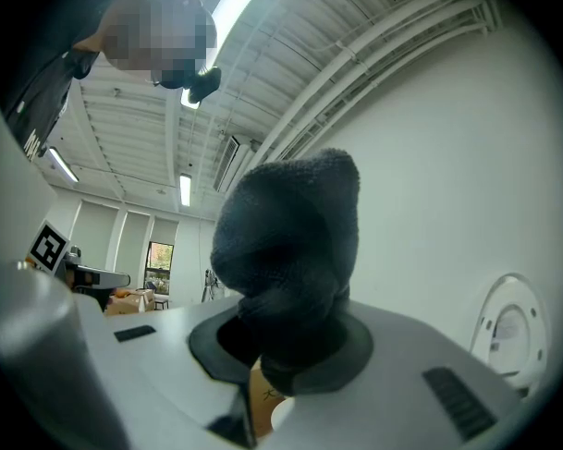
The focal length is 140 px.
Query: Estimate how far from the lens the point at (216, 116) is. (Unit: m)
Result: 1.321 m
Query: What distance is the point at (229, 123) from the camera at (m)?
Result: 1.431 m
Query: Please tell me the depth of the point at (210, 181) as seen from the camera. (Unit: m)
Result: 2.499 m
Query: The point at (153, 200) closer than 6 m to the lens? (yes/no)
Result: yes
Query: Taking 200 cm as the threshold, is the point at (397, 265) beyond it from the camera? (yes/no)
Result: no
